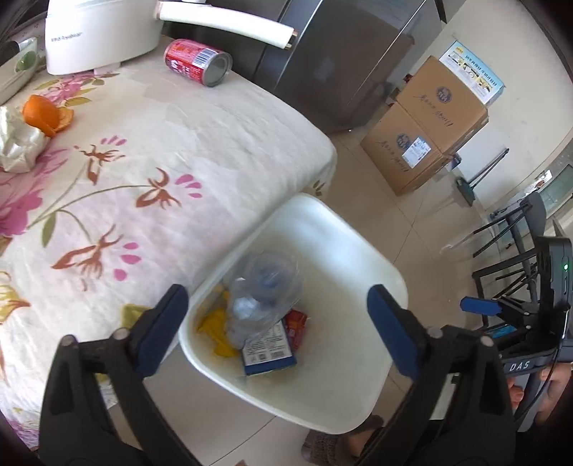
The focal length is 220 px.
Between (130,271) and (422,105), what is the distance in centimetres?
102.6

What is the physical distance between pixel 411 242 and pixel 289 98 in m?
0.722

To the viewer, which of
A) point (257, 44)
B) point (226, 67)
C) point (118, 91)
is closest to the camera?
point (118, 91)

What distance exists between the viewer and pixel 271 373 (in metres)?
0.348

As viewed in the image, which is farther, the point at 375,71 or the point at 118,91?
the point at 375,71

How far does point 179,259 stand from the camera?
12.4 centimetres

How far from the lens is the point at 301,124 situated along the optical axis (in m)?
0.255

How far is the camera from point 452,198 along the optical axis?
1.399 metres

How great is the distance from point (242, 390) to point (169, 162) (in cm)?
19.1

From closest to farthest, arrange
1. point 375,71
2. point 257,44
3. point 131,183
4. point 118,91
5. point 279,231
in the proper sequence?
point 131,183 < point 118,91 < point 279,231 < point 257,44 < point 375,71

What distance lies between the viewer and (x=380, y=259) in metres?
0.267

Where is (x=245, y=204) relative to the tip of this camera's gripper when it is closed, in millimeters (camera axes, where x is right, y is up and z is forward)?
(-23, 51, 33)

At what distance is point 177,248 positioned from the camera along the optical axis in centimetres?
12.7

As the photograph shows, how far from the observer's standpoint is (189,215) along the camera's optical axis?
141 mm

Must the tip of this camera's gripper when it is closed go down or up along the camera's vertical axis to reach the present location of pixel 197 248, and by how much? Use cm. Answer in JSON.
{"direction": "up", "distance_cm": 2.0}

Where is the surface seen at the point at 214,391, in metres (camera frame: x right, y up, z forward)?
(-0.118, -0.314, 0.316)

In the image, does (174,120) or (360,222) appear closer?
(174,120)

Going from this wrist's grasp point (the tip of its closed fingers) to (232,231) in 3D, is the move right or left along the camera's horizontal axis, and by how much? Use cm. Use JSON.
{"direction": "left", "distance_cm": 3.0}

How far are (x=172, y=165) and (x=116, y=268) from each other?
90 mm

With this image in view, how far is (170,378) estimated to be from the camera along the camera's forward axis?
0.972ft

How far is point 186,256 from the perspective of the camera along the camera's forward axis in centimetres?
12.7

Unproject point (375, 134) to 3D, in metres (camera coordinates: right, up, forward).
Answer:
(0.458, 0.423, 0.890)

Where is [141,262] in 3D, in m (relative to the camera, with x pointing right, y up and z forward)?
(-0.081, -0.022, 0.112)

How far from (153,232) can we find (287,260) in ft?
0.777

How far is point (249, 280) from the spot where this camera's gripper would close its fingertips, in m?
0.192

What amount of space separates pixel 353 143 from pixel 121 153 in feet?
3.274
